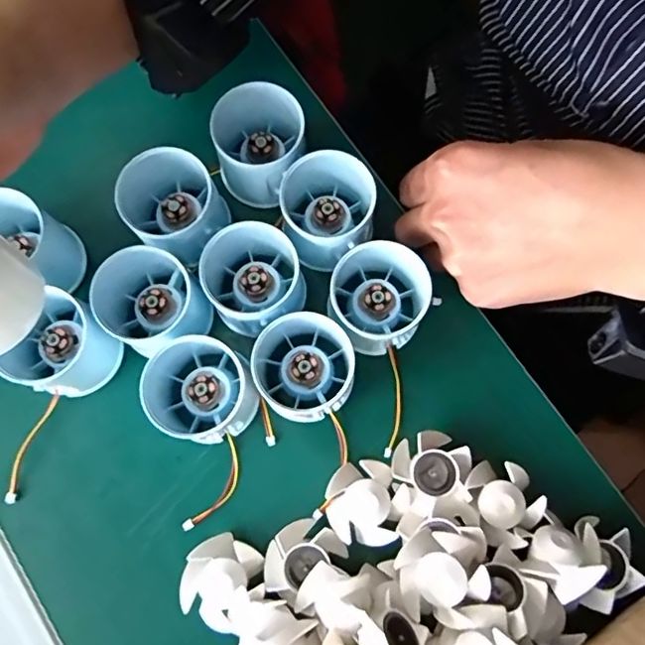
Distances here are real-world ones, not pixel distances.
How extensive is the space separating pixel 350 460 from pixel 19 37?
0.823ft

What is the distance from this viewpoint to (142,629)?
11.73 inches

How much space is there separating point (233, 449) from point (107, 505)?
7.7cm

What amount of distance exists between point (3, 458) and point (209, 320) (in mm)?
138

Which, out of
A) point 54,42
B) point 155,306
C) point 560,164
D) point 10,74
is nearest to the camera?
point 10,74

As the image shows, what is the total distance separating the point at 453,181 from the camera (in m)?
0.272

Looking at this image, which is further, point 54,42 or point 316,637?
point 316,637

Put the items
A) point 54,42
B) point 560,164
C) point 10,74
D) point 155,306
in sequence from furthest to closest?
point 155,306 → point 560,164 → point 54,42 → point 10,74

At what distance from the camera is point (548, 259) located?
0.259m

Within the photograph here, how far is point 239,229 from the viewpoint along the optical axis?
0.965 feet

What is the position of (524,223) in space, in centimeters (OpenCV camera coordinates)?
(9.5, -4.6, 25.9)

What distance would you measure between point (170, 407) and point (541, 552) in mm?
211

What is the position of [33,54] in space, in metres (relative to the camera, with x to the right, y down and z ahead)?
(-0.115, -0.107, 0.220)

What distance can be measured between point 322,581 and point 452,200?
20.2 cm

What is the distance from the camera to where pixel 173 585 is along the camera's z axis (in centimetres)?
30.0

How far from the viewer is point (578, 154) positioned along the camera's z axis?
0.838 ft

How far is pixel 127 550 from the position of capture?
307mm

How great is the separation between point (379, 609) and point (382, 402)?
107mm

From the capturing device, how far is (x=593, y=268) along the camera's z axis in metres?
0.253

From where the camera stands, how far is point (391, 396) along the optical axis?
1.050ft

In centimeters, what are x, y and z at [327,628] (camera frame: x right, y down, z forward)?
(0.3, 15.1, 27.3)

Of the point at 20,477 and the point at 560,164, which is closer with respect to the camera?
the point at 560,164

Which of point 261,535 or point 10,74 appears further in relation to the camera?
point 261,535
